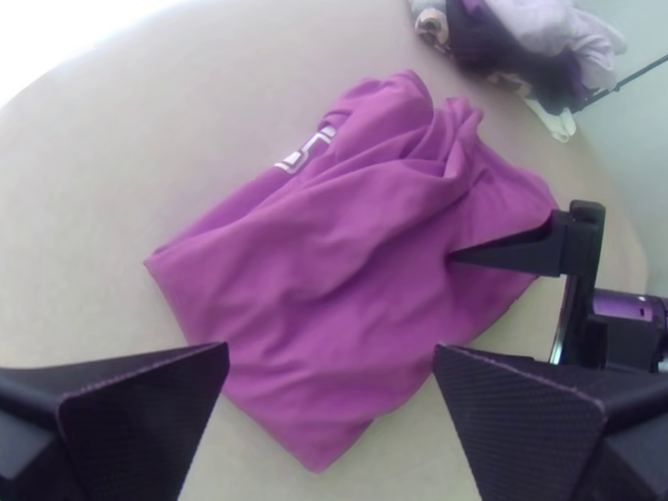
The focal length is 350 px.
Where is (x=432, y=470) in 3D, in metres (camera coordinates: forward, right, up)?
(0.226, 0.078, -0.170)

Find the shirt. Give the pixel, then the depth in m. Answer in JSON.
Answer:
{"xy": [345, 267], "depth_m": 0.202}

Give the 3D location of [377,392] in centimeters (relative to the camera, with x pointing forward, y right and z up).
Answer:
(20.1, 2.7, -8.7)

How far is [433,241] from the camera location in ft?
0.758

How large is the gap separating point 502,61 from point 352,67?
196 mm

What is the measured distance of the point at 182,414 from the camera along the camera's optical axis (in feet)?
0.247

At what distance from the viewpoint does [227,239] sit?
18.5 centimetres

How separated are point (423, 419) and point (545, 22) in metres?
0.411

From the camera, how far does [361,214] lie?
0.678ft

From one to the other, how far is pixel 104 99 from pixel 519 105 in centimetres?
46.5

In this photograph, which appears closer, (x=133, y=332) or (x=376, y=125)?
(x=133, y=332)

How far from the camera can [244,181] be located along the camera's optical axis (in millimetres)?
224

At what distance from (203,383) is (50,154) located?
0.674 feet

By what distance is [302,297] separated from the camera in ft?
0.637

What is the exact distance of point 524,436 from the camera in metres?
0.058

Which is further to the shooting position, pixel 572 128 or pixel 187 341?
pixel 572 128

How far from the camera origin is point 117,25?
211mm

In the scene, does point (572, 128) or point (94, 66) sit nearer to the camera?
point (94, 66)
